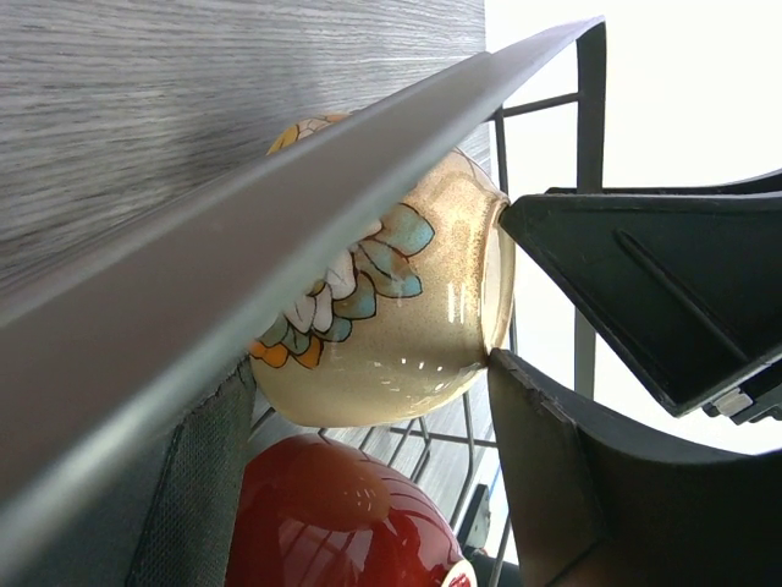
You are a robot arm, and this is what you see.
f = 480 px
Question: Can you confirm the red bowl located at (330, 516) lies to the right of the end effector? Return a boolean.
Answer: false

Question: how far is the beige bowl located at (392, 335) off the gripper centerline, left or right, in cm?
Answer: Maybe 0.3 cm to the right.

